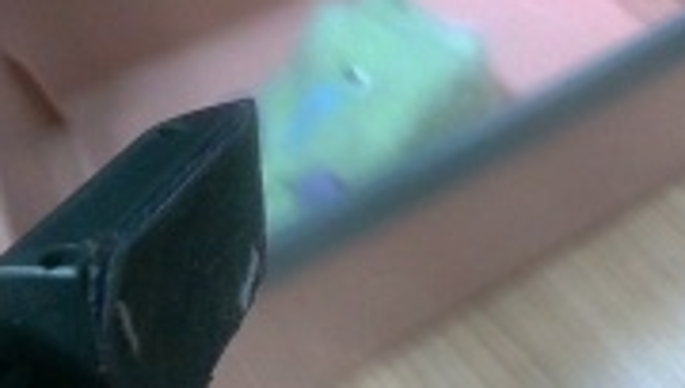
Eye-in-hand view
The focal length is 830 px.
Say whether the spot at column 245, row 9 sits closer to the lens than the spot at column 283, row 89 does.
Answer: no
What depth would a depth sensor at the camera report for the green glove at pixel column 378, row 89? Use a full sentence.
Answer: From the lens, the green glove at pixel column 378, row 89 is about 10.4 in away.
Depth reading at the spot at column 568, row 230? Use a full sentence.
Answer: The range from the camera to the spot at column 568, row 230 is 10.2 in.
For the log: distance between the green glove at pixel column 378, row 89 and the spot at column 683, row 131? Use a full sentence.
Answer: Measured in 3D, the distance from the green glove at pixel column 378, row 89 to the spot at column 683, row 131 is 3.9 in.
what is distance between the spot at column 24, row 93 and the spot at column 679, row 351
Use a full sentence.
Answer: From the spot at column 24, row 93 to the spot at column 679, row 351 it is 10.0 in.
